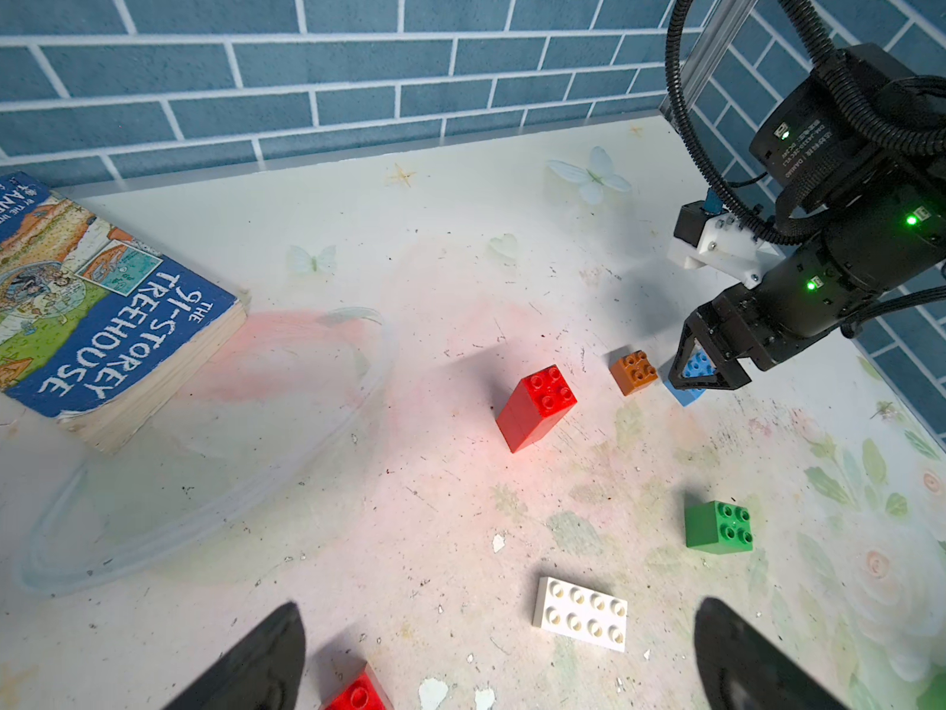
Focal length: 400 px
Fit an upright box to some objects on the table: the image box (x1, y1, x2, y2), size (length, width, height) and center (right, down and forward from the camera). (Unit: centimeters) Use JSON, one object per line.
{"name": "red toy brick", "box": [497, 365, 577, 453], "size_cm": [3.4, 3.4, 8.1], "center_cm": [4.6, 4.6, 30.8]}
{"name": "white toy brick", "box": [533, 576, 628, 651], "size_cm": [6.6, 3.1, 2.4], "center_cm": [7.6, 17.5, 27.5]}
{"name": "green toy brick", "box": [685, 501, 753, 554], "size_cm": [3.5, 3.3, 4.2], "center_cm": [20.3, 13.8, 31.3]}

